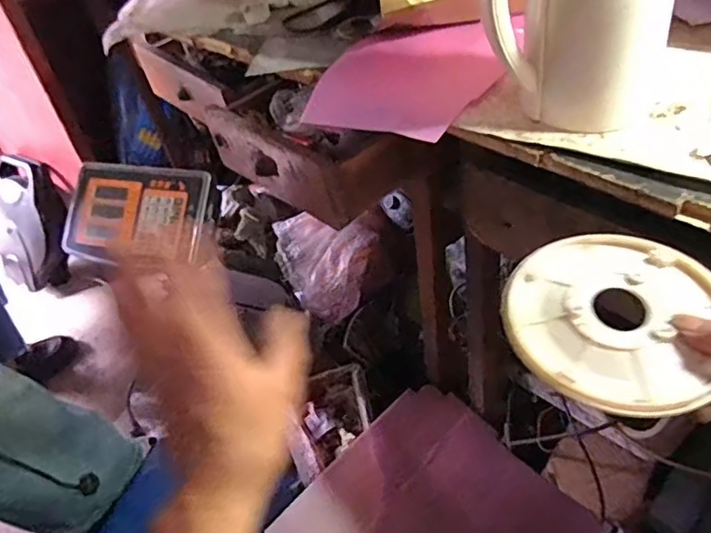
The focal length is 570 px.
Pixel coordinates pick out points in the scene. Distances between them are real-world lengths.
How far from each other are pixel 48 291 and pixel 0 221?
25.6cm

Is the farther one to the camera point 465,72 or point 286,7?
point 286,7

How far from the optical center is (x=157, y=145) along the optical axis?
5.755 ft

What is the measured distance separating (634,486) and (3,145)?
5.906 ft

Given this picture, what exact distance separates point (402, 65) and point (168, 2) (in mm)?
547

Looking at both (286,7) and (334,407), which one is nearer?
(286,7)

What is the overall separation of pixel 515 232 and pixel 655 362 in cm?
37.4

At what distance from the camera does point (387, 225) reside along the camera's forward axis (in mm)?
1371

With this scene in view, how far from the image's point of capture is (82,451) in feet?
3.521

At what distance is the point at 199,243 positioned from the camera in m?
0.816

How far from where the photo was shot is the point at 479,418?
3.700ft

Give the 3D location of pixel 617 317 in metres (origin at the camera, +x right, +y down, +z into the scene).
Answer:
(0.176, 0.033, 0.379)

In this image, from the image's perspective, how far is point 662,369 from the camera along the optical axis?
1.163 feet

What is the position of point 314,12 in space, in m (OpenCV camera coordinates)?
(-0.071, -0.439, 0.953)

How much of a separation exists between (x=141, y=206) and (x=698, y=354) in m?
0.728

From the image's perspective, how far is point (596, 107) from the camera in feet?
1.889

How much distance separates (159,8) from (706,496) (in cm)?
118.1

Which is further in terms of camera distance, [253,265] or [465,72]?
[253,265]

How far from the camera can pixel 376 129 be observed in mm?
697

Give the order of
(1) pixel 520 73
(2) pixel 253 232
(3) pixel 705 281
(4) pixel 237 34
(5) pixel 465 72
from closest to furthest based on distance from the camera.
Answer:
(3) pixel 705 281, (1) pixel 520 73, (5) pixel 465 72, (4) pixel 237 34, (2) pixel 253 232

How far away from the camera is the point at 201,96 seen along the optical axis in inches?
42.52

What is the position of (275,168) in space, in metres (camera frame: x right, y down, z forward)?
(-0.122, -0.152, 0.867)

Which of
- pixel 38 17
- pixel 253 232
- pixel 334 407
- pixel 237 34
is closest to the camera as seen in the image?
pixel 237 34
